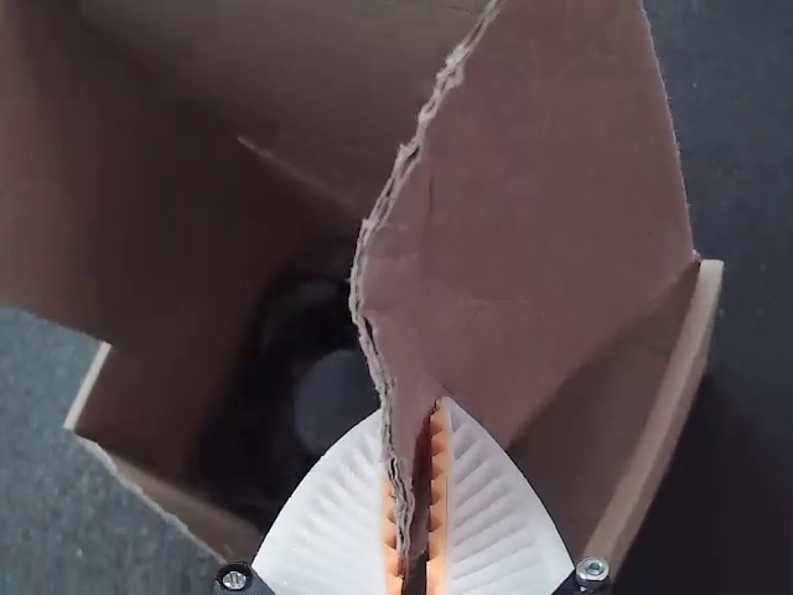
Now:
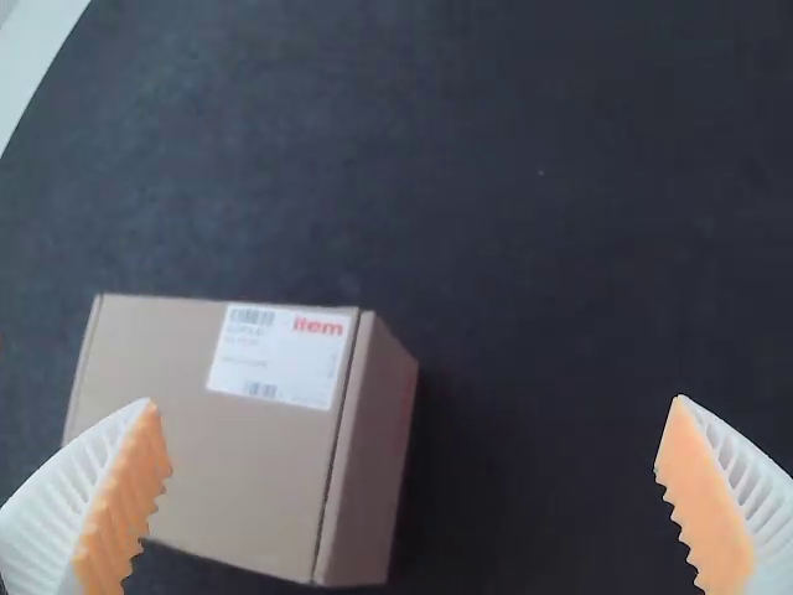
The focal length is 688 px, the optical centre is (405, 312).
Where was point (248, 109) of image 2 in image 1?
out of view
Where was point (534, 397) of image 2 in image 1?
out of view
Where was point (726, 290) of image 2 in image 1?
out of view
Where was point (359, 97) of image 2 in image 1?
out of view
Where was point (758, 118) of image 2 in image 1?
out of view
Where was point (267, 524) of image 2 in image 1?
out of view
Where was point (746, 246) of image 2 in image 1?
out of view
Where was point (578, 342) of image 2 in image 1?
out of view
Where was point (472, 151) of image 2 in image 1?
[759, 86]
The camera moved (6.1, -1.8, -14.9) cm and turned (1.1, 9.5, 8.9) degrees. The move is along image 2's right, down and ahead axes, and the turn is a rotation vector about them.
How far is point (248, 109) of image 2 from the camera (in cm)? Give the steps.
Same point in image 1: out of view, so can't triangulate
Estimated depth: about 52.0 cm
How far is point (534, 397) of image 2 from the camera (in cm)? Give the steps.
Same point in image 1: out of view, so can't triangulate
Estimated depth: about 37.1 cm
